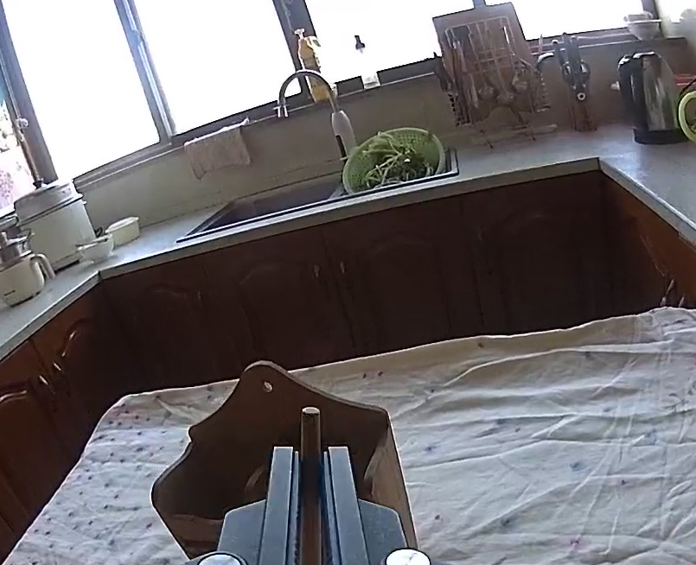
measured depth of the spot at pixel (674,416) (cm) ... 41.2
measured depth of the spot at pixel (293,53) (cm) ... 185.1
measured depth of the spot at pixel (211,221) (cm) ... 166.1
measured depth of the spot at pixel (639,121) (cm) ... 113.6
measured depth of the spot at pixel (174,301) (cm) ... 149.1
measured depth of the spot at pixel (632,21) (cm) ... 149.0
